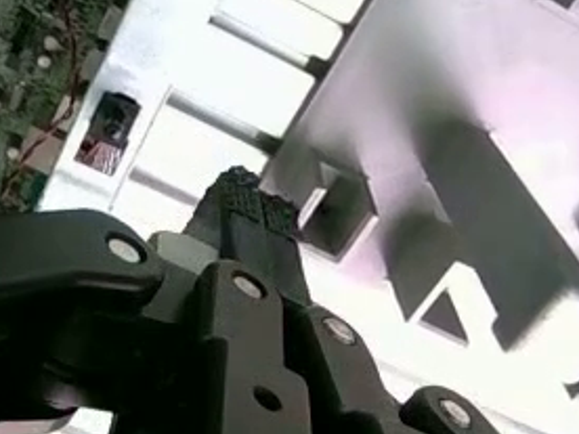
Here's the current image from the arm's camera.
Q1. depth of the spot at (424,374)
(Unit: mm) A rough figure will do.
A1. About 447 mm.

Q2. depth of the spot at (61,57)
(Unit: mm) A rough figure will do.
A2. About 329 mm.

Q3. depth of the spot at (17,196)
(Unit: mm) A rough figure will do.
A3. About 358 mm.

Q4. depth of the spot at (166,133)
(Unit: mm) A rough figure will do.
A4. About 372 mm.

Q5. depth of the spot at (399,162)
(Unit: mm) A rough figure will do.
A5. About 384 mm.

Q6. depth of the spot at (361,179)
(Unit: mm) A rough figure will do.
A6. About 375 mm.

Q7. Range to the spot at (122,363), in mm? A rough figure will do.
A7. About 108 mm.

